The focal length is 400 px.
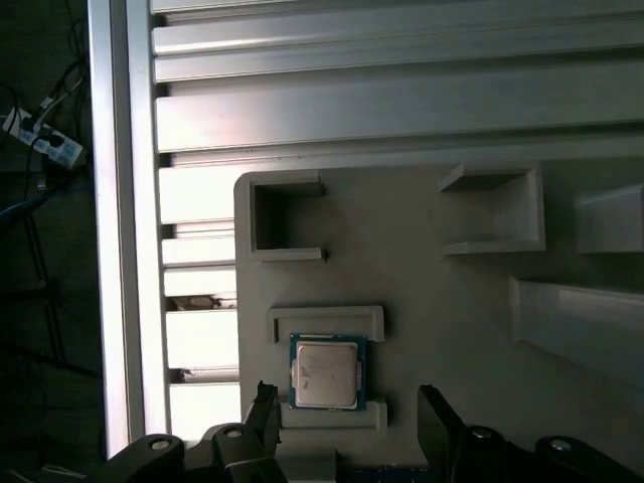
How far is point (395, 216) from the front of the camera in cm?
20.6

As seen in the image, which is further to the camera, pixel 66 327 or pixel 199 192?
pixel 66 327

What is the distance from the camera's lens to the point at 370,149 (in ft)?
0.708

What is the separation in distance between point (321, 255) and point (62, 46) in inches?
51.34

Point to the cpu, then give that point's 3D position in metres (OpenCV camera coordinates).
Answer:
[327,373], at (0.003, 0.062, 0.193)

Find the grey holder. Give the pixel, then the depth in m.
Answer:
(423, 262), 0.205 m

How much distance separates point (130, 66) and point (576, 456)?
26.0cm

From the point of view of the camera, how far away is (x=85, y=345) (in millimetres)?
1085

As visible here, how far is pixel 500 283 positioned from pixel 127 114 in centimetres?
22.3

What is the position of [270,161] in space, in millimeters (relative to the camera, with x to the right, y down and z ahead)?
(-29, -47, 219)

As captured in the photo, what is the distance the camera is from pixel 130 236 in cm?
22.1

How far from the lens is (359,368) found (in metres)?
0.194

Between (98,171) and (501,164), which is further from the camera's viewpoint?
(98,171)

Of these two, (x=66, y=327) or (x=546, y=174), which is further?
(x=66, y=327)

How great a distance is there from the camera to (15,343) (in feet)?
3.572

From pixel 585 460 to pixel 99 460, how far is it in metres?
1.313

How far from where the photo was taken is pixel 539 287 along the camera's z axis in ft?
0.584

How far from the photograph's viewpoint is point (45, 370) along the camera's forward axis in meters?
1.093

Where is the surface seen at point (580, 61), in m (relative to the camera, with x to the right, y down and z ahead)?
(0.138, -0.099, 0.210)
